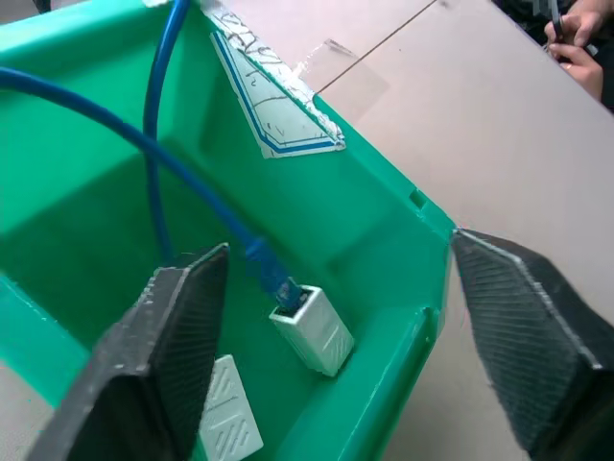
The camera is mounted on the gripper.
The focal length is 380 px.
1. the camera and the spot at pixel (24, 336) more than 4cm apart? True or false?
True.
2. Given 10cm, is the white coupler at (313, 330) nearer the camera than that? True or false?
False.
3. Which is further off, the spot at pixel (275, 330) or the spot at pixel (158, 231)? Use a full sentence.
Comparing the spot at pixel (158, 231) and the spot at pixel (275, 330), the more distant object is the spot at pixel (275, 330).
